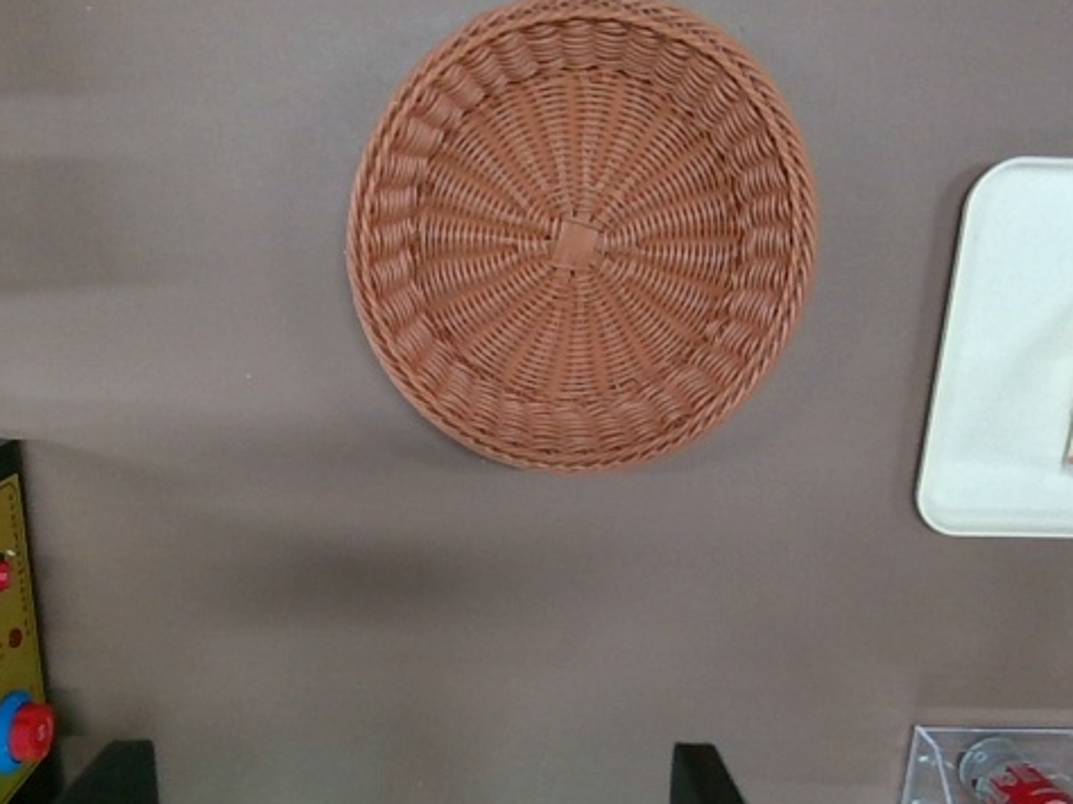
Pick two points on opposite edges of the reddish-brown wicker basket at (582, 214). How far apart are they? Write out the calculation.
True span ≈ 28.8 cm
Opposite edges: (349, 229), (813, 229)
Span in the image = 813 − 349 = 464 px
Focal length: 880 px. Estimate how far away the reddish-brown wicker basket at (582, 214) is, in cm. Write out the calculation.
Depth = focal length × true span / span in the image = 880 × 28.8 / 464 = 54.6 cm
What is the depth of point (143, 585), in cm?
67.8
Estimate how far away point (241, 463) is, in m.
0.650
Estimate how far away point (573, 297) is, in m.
0.600
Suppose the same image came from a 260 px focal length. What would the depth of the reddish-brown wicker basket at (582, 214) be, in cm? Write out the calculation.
Depth = focal length × true span / span in the image = 260 × 28.8 / 464 = 16.1 cm
